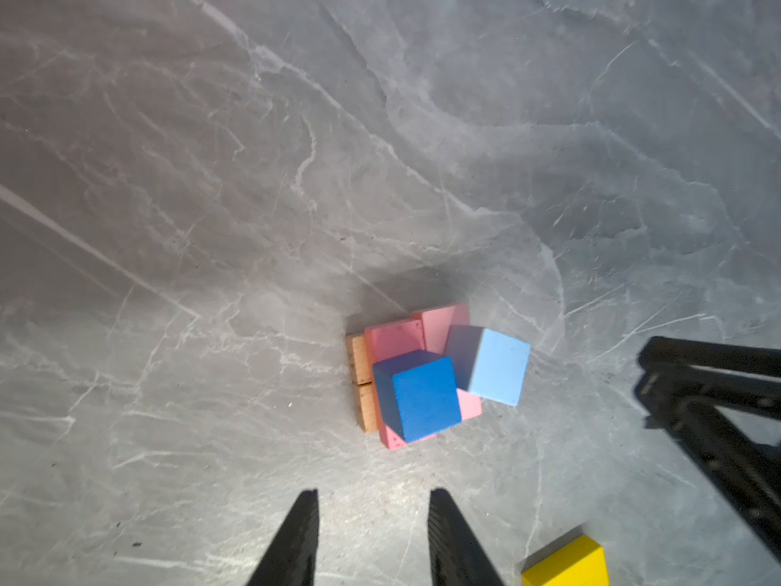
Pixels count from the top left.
Along the approach axis only, how far from the fingertips to the yellow brick @ <565, 577>?
[A] 0.076 meters
[B] 0.124 meters
[C] 0.046 meters
[D] 0.203 meters
[A]
from the fingertips, is the dark-blue cube @ <421, 395> under 0.05 meters away
[A] Yes
[B] No
[B]
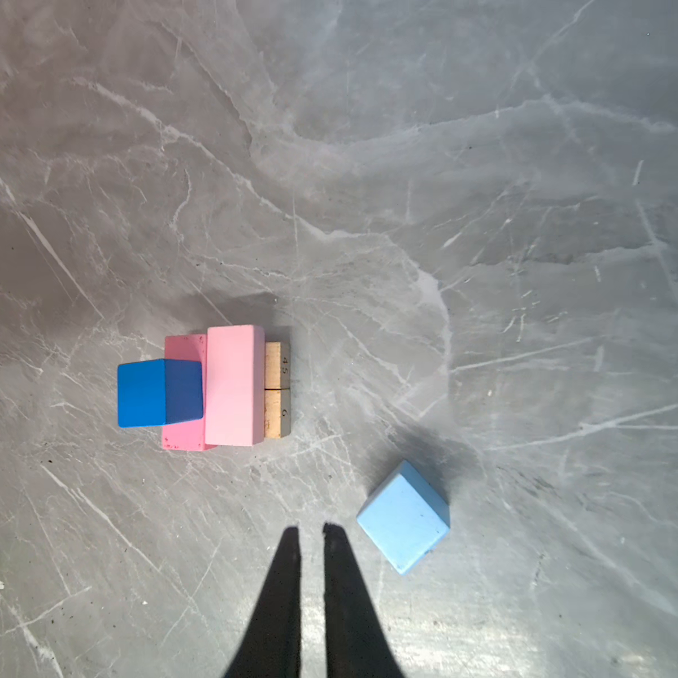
Along the approach axis only, how far from the fingertips to the light-blue cube @ <404, 515>?
[A] 0.054 meters
[B] 0.174 meters
[C] 0.314 meters
[D] 0.097 meters
[A]
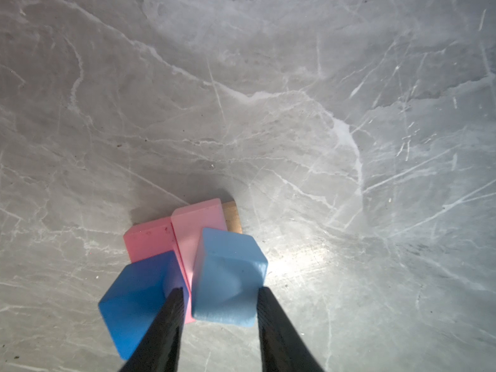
Along the approach axis only, how far from the fingertips to the pink bars @ <151, 237>?
[A] 0.017 meters
[B] 0.033 meters
[C] 0.066 meters
[B]
